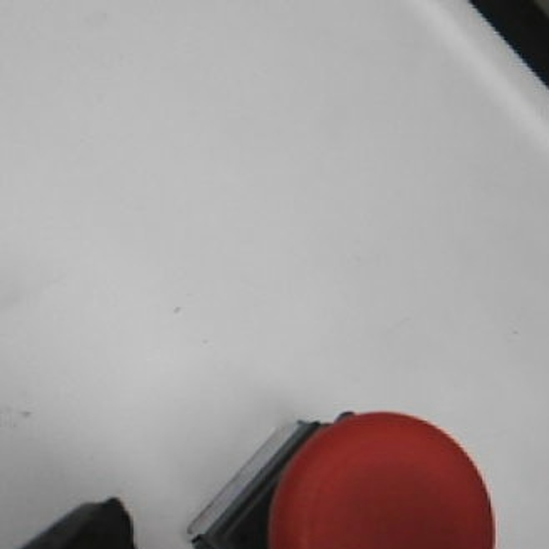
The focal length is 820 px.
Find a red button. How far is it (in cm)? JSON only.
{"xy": [381, 534], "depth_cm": 13.1}
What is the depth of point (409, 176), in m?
0.23
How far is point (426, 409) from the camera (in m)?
0.22
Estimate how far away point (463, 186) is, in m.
0.23
